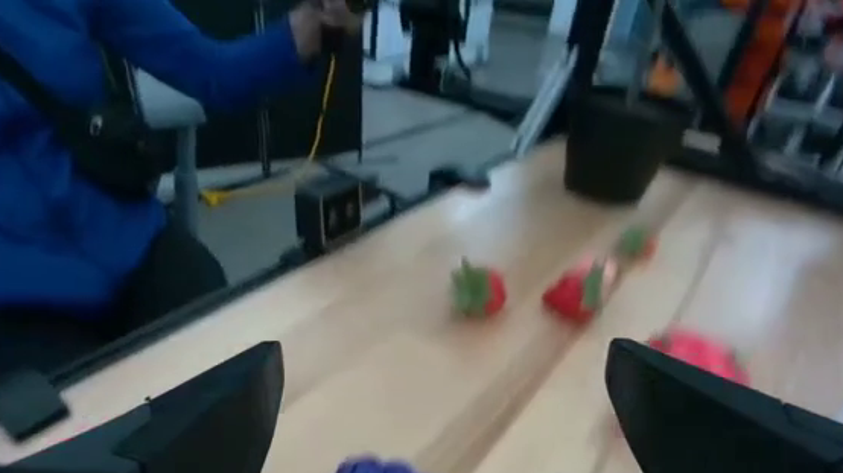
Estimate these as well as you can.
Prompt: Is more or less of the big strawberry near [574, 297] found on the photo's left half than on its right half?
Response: Less.

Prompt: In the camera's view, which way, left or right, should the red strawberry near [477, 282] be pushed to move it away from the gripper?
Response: Right.

